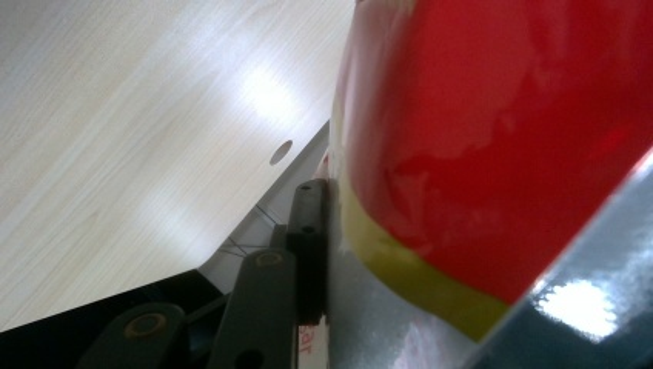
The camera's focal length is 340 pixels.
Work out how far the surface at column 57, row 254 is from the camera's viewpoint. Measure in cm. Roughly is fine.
26 cm
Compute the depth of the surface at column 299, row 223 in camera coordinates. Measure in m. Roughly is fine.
0.09 m
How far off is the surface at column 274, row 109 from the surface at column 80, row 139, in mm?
224 mm
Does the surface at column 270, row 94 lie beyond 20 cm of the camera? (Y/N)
Y
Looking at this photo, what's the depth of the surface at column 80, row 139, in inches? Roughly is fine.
8 in
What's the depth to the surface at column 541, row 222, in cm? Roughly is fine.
5 cm
